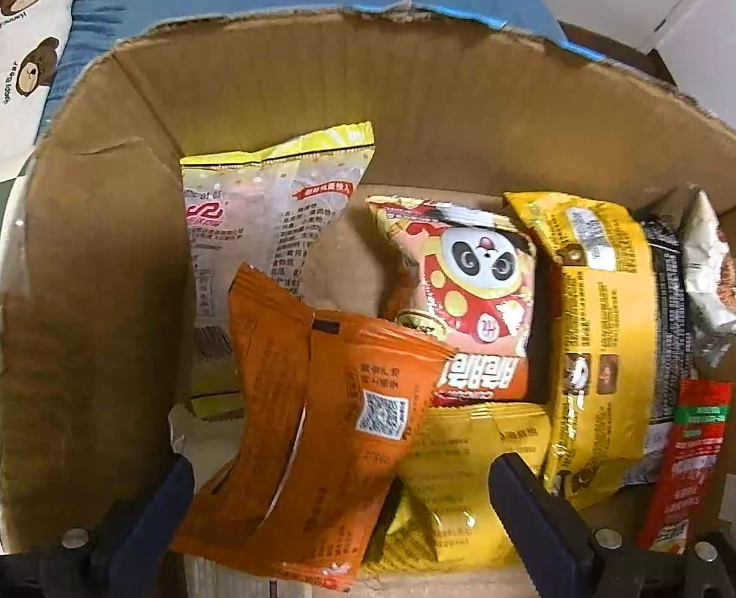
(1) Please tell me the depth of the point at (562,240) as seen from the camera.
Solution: Around 16.0cm
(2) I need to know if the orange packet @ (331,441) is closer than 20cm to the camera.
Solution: Yes
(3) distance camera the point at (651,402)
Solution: Around 14.4cm
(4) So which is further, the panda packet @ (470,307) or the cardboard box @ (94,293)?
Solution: The panda packet
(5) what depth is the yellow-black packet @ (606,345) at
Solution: Around 14.6cm
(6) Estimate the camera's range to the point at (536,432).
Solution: Around 14.5cm
